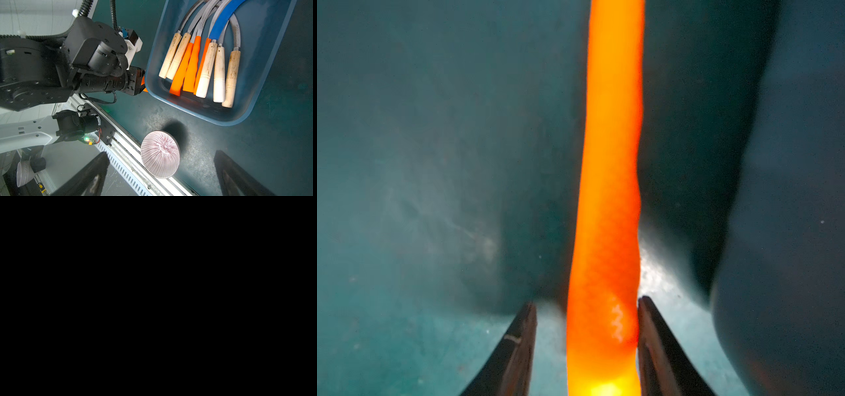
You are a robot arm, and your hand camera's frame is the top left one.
**Question:** alignment move for the blue tub at (254, 59)?
**Answer:** It needs 22.4 cm to the right and 4.5 cm up.

**Question:** Tell me the along-axis distance from the gripper's tips to the blue tub at (254, 59).
**Answer:** 20.6 cm forward.

